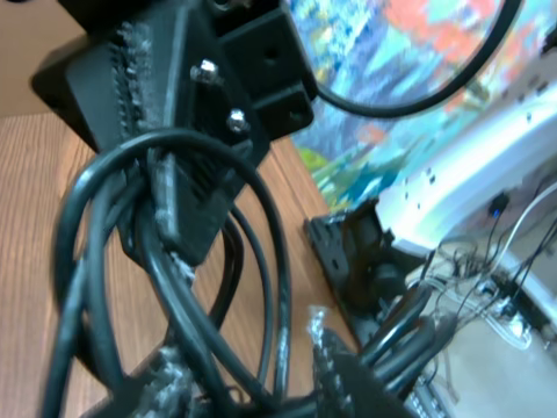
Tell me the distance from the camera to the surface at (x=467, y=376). 135.9 centimetres
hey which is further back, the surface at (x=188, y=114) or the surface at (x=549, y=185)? the surface at (x=549, y=185)
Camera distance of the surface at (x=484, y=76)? 104.5 centimetres
